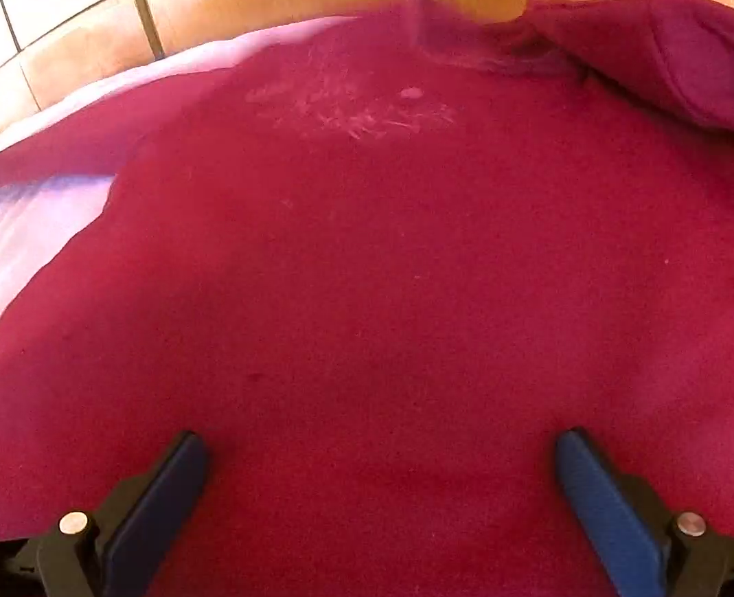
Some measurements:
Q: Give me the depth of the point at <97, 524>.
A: About 6.1 cm from the camera.
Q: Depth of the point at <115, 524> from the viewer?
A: It's roughly 6.2 cm from the lens.
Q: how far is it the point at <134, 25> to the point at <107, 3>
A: Roughly 7.6 cm in a straight line.
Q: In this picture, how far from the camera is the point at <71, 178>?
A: Its depth is about 30.8 cm.
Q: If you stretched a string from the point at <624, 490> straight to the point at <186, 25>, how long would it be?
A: About 69.7 cm, straight-line.
